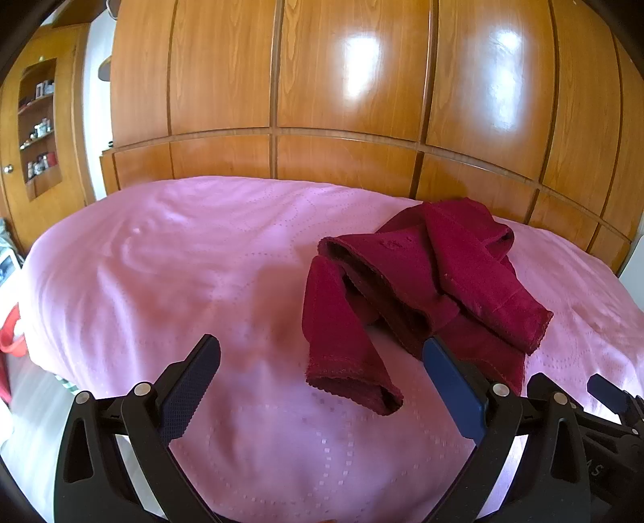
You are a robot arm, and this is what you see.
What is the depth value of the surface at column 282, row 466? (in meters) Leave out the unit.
0.126
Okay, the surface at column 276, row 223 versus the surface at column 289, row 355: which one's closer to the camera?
surface at column 289, row 355
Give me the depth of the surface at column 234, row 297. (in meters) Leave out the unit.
0.247
